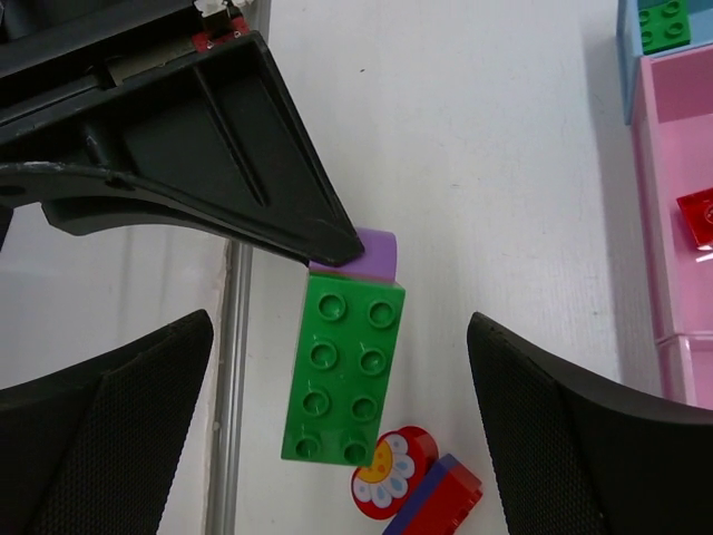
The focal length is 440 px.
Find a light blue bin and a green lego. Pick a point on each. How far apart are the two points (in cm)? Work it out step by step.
Light blue bin: at (630, 47), depth ≈ 25.1 cm
Green lego: at (350, 314), depth ≈ 14.0 cm
Gap across the image ≈ 21.7 cm
Depth gap = 25.1 − 14.0 = 11.1 cm
Total distance = √(gap across the image² + depth gap²) = √(21.7² + 11.1²) = 24.4 cm
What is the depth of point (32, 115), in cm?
12.9
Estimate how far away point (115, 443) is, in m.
0.091
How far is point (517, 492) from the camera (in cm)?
10.3
